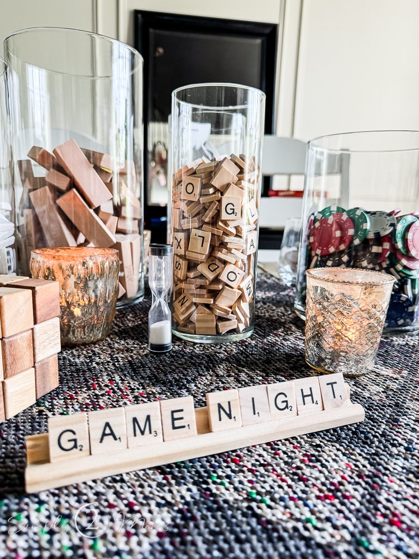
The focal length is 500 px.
The wooden jenga block seen at (82, 173) lies at roughly 17.6 inches from the camera.
Ranking the green poker chip seen at (359, 224) and the copper votive candle holder seen at (344, 318) by depth, the farther comes out as the green poker chip.
Seen from the camera, the glass cylinder vase seen at (78, 146) lies at a depth of 17.7 inches.
